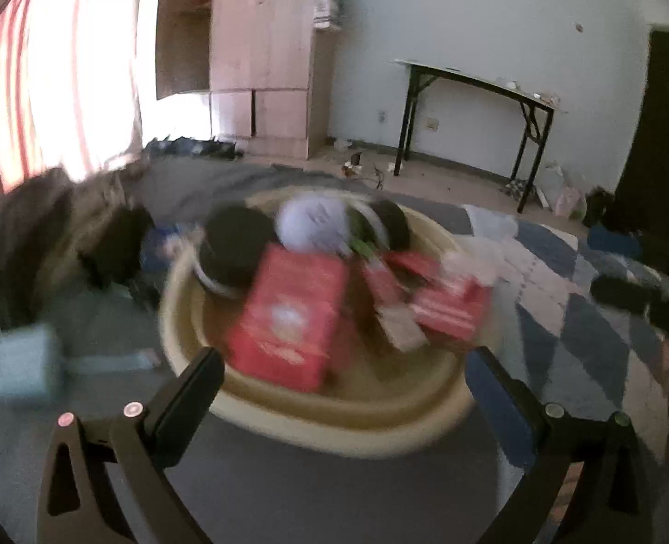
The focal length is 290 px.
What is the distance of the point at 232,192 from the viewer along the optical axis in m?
0.35

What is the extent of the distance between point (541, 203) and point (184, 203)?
2.12 metres

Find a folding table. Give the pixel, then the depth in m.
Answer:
(475, 83), 1.192 m

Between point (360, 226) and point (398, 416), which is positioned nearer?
point (398, 416)

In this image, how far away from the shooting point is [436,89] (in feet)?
5.03

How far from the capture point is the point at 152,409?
0.07 meters

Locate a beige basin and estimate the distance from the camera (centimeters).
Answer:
(346, 431), 14.7 centimeters

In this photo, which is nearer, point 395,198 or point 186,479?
point 186,479

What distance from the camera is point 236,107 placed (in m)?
1.53

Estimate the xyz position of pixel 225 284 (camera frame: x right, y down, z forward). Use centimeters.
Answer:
(-8.1, 0.9, 20.4)

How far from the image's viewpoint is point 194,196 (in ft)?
1.13

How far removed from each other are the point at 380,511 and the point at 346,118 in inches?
82.71

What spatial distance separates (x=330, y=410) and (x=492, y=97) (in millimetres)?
2064

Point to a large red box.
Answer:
(290, 319)

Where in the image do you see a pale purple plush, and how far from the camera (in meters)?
(314, 227), 0.205 meters

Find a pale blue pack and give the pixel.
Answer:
[22,366]

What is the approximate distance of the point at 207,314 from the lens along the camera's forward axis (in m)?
0.20

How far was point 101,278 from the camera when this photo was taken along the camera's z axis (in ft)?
0.73

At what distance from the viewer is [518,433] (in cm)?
6.0

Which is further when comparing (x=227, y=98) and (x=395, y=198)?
(x=227, y=98)

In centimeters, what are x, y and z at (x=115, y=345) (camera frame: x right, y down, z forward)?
(-18.6, 6.2, 18.7)

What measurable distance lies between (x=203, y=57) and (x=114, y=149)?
828 mm
